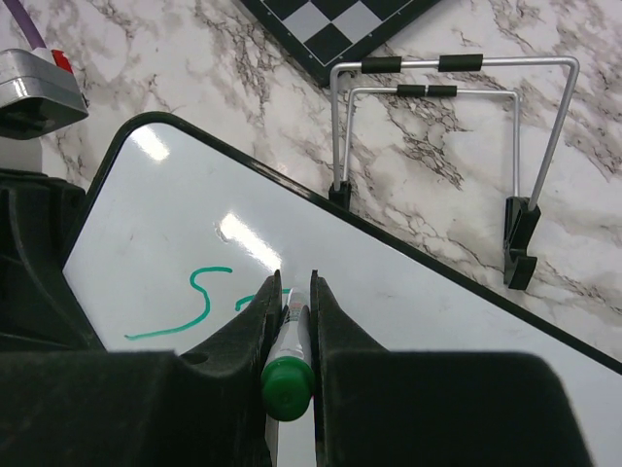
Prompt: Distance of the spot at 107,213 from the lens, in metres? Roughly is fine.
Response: 0.20 metres

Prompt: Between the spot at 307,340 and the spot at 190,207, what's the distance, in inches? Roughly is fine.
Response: 5 inches

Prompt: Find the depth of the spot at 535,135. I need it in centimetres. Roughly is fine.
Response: 34 centimetres

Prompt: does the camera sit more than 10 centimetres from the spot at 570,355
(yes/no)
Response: yes

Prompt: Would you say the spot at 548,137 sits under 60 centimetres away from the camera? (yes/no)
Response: yes

